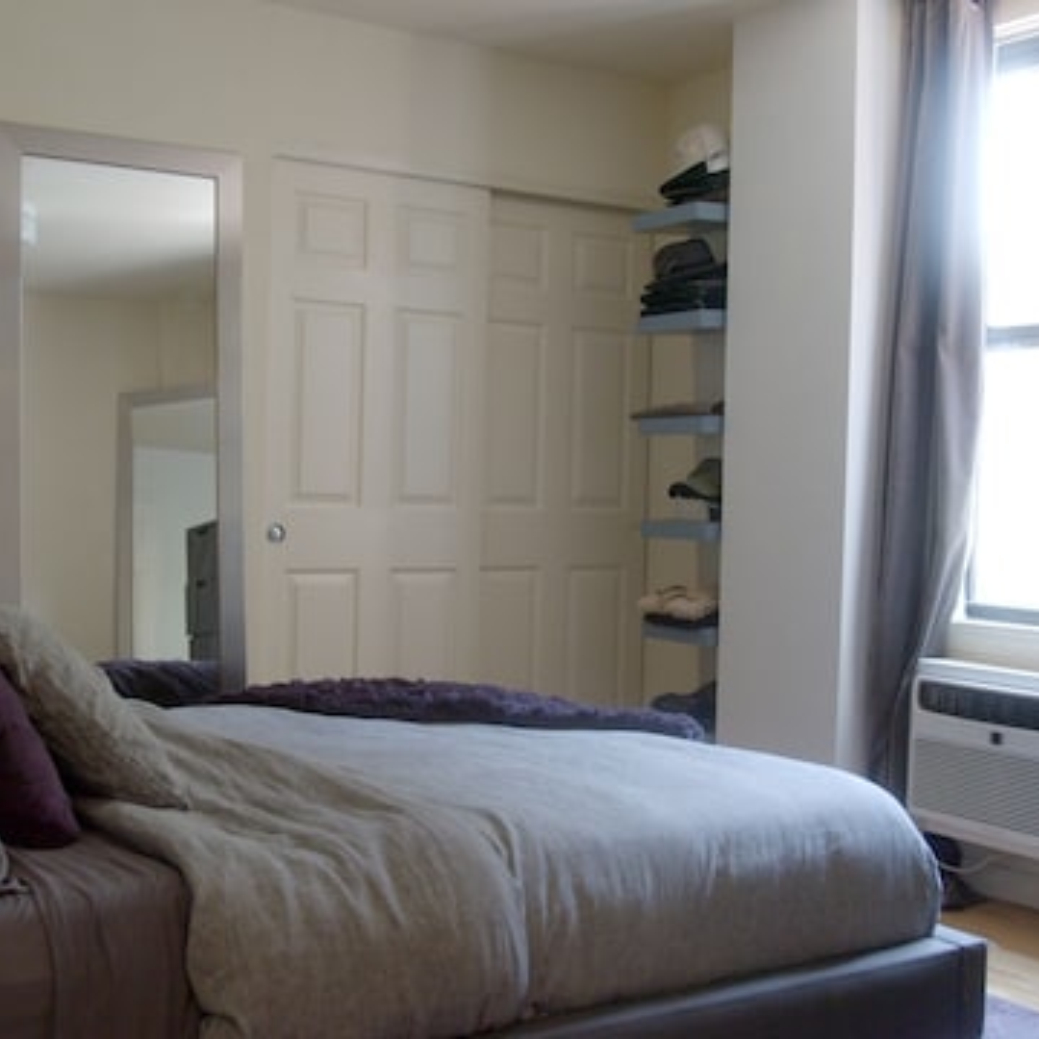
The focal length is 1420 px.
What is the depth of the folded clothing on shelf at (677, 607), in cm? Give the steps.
Edges: (637, 604), (718, 604)
Actual span ≈ 26.8 cm
Apparent span = 718 - 637 = 81 px
Distance = focal length × actual span / apparent span = 1420 × 26.8 / 81 = 469.8 cm
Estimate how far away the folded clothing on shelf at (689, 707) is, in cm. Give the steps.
Edges: (650, 704), (716, 704)
Actual span ≈ 22.1 cm
Apparent span = 716 - 650 = 66 px
Distance = focal length × actual span / apparent span = 1420 × 22.1 / 66 = 475.5 cm
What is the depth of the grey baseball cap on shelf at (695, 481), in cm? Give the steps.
Edges: (668, 486), (722, 486)
Actual span ≈ 17.8 cm
Apparent span = 722 - 668 = 54 px
Distance = focal length × actual span / apparent span = 1420 × 17.8 / 54 = 468.1 cm
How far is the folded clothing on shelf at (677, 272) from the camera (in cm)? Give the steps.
Edges: (640, 296), (727, 296)
Actual span ≈ 29.0 cm
Apparent span = 727 - 640 = 87 px
Distance = focal length × actual span / apparent span = 1420 × 29.0 / 87 = 473.3 cm
